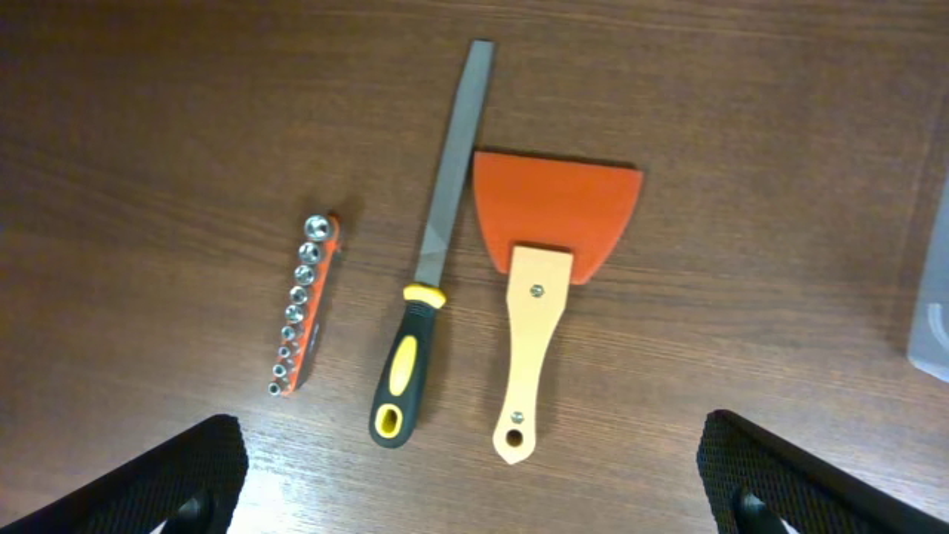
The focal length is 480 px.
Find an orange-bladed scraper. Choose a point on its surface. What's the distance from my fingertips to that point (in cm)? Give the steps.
Where the fingertips would meet: at (471, 439), depth ≈ 9.5 cm
Orange-bladed scraper: at (555, 205), depth ≈ 28.2 cm
Ahead = object depth − fingertip depth = 28.2 − 9.5 = 18.7 cm
Right of the fingertips ≈ 4.7 cm
Down from the fingertips ≈ -7.1 cm
Straight-line distance = √(ahead² + right² + down²) = √(18.7² + 4.7² + (-7.1)²) = 20.5 cm
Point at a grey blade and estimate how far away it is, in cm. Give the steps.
Pixel: (472, 88)
Opposite edges: (426, 284), (483, 41)
Span in pixels = √((483 − 426)² + (284 − 41)²) = 250 px
Actual span ≈ 15.1 cm
Distance = focal length × actual span / span in pixels = 480 × 15.1 / 250 = 29.0 cm
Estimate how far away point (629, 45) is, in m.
0.278
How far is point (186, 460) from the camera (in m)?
0.077
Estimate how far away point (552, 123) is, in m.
0.288
